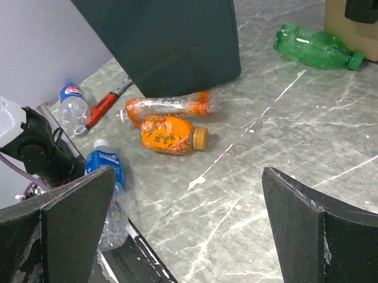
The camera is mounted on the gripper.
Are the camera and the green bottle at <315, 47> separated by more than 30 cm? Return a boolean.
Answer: true
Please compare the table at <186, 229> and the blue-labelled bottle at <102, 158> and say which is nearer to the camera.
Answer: The table is closer.
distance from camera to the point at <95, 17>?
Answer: Close to 38.7 cm.
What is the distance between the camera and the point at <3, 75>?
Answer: The point at <3, 75> sits about 64.2 cm away.
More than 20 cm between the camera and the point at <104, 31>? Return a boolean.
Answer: true
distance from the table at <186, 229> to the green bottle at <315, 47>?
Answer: approx 39.6 cm
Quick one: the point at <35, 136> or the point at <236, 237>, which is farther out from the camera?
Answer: I'd go with the point at <35, 136>.
